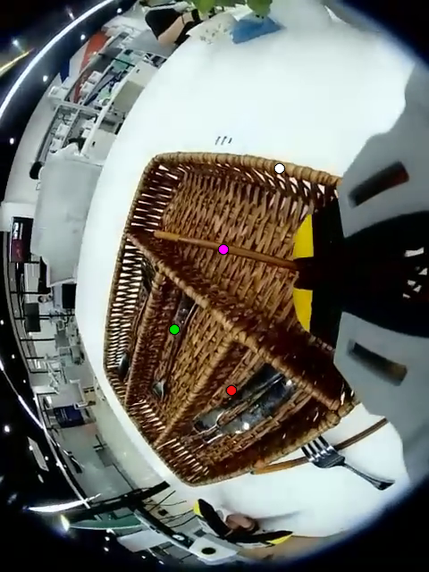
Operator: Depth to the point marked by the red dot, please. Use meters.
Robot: Roughly 0.157 metres
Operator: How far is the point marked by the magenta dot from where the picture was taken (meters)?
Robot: Roughly 0.166 metres
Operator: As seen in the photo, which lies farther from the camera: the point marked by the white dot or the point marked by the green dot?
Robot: The point marked by the green dot
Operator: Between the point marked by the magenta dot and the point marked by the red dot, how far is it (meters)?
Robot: Roughly 0.133 metres
